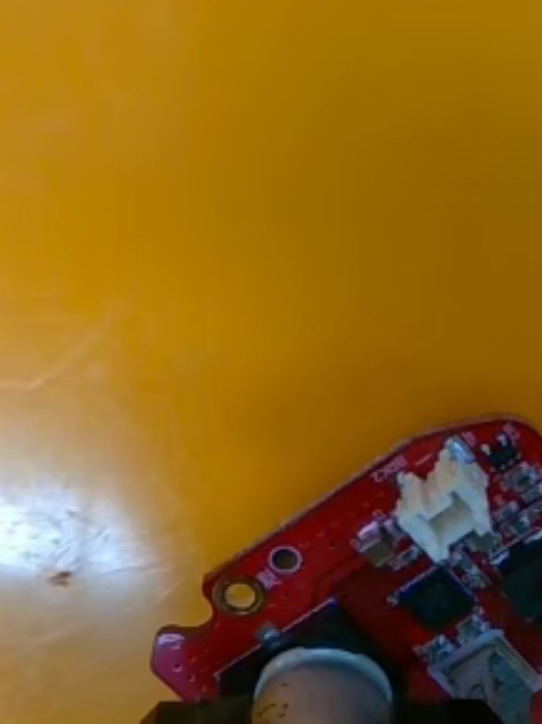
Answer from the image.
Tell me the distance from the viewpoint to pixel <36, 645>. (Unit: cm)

It's roughly 14.5 cm from the lens.

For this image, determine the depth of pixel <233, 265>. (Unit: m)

That's 0.119 m.

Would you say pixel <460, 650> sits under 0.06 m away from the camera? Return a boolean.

false

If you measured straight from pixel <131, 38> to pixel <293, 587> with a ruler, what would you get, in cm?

About 6.7 cm, straight-line.

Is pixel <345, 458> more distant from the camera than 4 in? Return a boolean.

true

